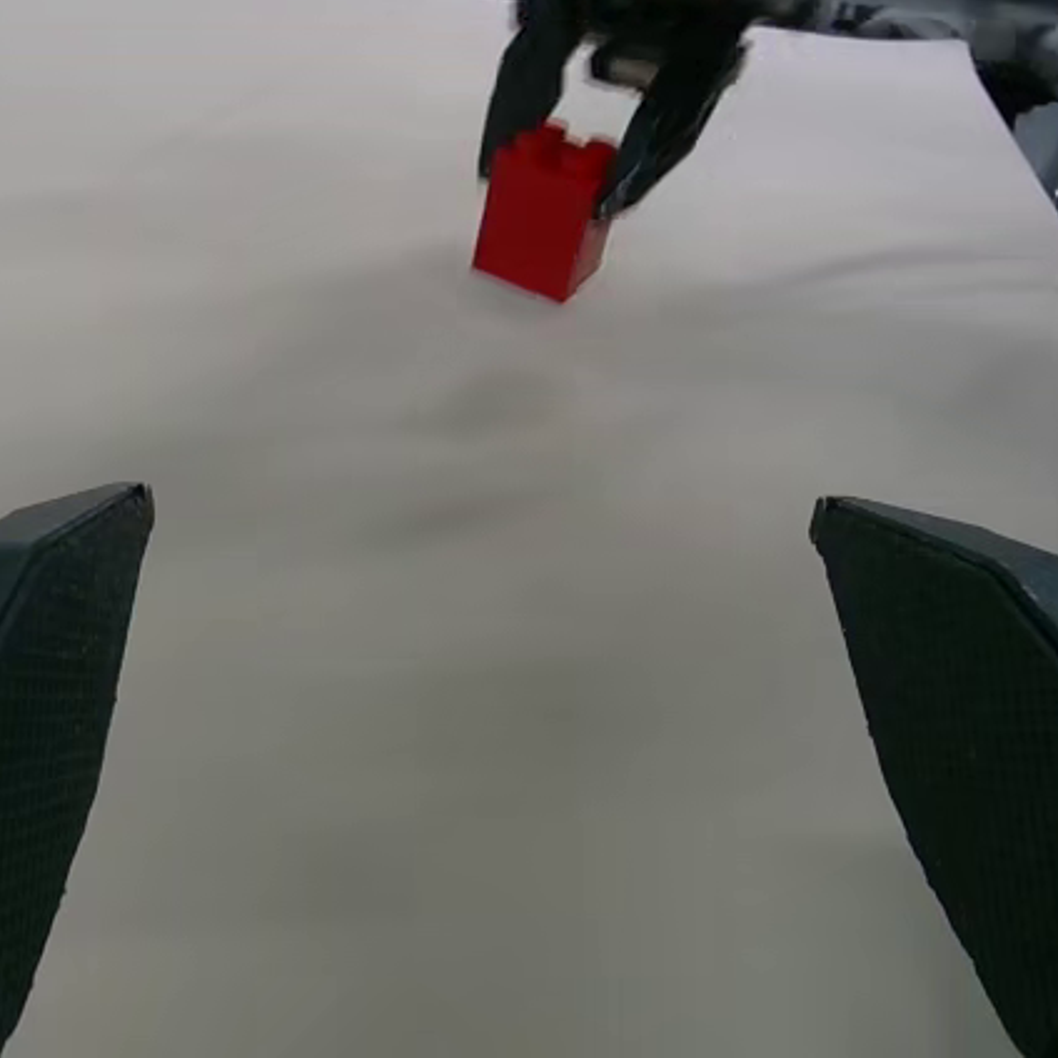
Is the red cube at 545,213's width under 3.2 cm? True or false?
false

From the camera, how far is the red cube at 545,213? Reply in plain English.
The photo places the red cube at 545,213 at a depth of 34.2 cm.

